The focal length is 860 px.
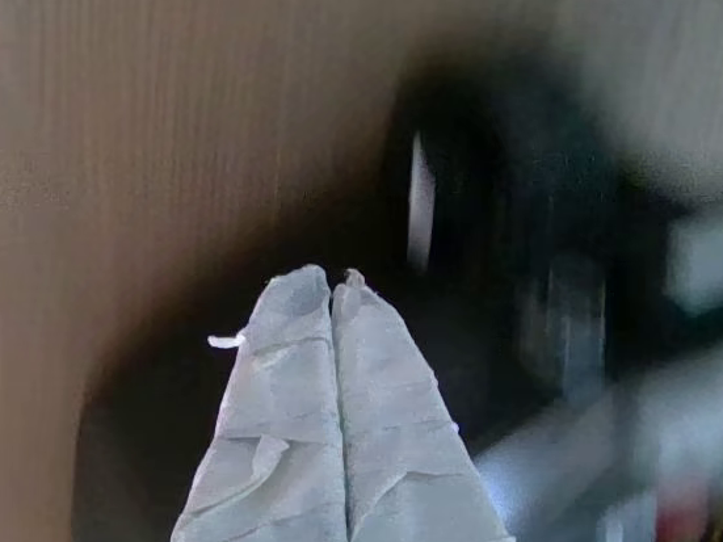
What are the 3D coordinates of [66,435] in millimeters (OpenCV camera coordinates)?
(-203, 112, 558)

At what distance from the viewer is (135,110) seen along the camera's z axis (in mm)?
447

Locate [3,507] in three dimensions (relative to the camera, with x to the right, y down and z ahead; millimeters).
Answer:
(-251, 165, 558)

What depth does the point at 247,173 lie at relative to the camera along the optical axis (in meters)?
0.515

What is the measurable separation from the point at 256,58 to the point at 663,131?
0.877 ft

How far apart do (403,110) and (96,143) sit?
0.655ft

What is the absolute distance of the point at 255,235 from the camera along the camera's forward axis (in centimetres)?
54.6

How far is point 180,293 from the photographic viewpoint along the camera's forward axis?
540 millimetres

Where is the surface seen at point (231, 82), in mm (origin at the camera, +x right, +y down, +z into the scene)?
(-73, -103, 471)

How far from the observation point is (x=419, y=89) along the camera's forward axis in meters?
0.550

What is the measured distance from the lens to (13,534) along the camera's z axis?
564 mm

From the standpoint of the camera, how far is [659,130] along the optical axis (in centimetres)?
57.6

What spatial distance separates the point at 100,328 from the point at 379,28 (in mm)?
246

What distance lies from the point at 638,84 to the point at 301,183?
0.750 ft

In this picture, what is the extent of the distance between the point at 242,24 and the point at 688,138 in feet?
0.977

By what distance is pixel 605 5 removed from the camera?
1.893 ft

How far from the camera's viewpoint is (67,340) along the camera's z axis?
0.513 meters
